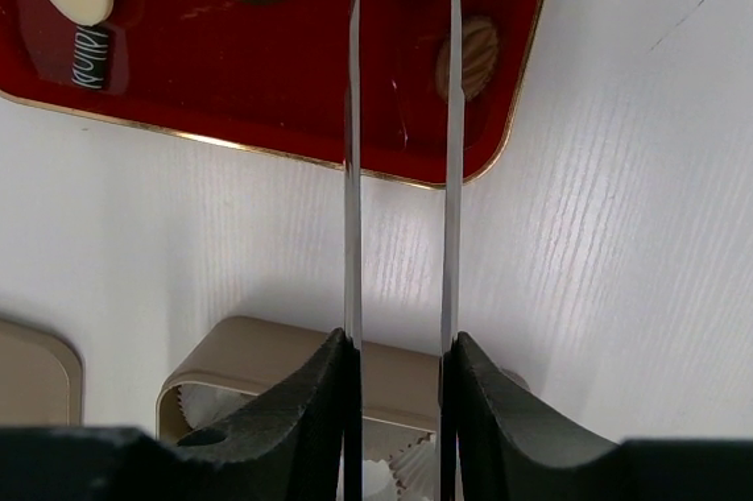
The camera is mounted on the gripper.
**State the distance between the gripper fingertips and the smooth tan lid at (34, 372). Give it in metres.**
0.269 metres

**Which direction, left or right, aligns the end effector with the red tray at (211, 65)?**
left

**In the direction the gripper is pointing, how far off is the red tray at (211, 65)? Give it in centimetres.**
13.7 centimetres

